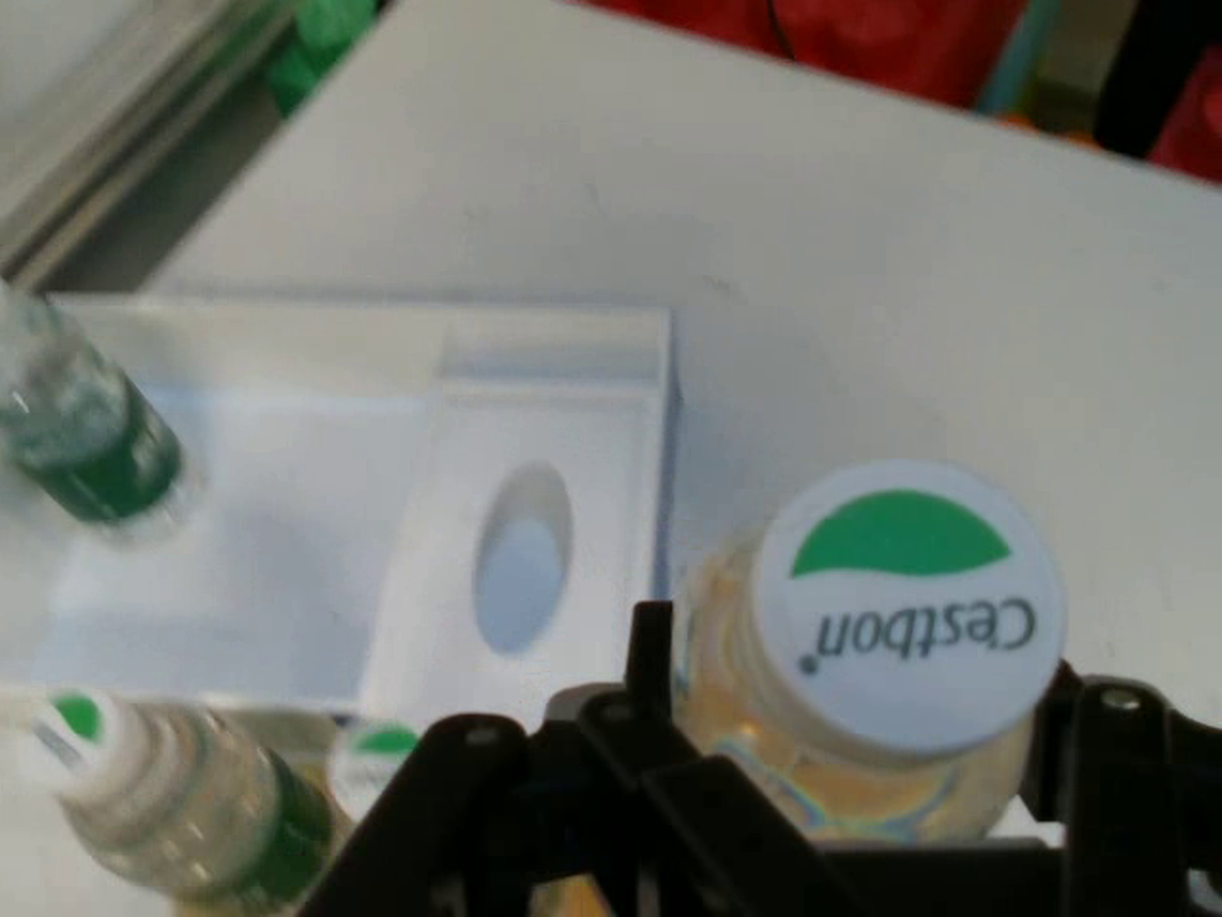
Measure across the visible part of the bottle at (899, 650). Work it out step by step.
Actual size: about 4.9 cm
Opposite edges: (676, 650), (1060, 650)
Size in pixels = 1060 - 676 = 384 px
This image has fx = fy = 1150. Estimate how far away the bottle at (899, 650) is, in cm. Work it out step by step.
Depth = focal length * actual size / size in pixels = 1150 * 4.9 / 384 = 14.7 cm
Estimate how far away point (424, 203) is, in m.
0.670
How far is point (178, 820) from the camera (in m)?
0.365
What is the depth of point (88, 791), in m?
0.335
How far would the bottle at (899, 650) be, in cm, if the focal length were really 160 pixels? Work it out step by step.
Depth = focal length * actual size / size in pixels = 160 * 4.9 / 384 = 2.0 cm
